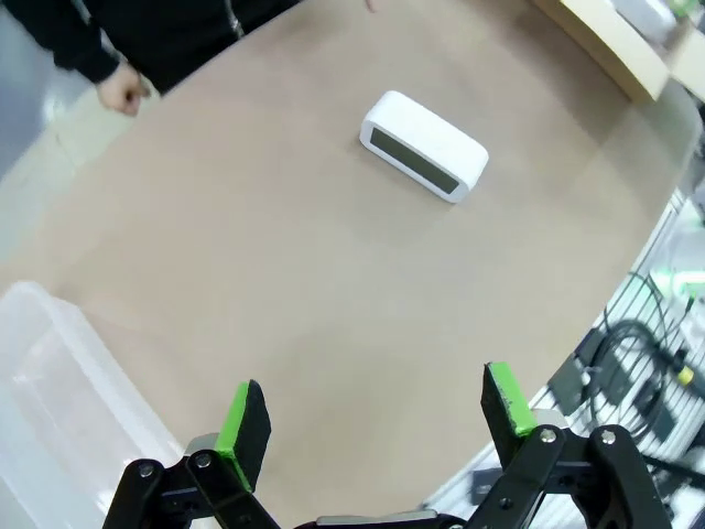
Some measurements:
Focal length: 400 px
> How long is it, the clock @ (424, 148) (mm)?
~132 mm
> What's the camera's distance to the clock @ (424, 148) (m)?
~0.388 m
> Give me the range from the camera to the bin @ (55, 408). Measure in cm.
~38.9 cm
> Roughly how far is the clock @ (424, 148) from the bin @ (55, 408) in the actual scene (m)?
~0.545 m
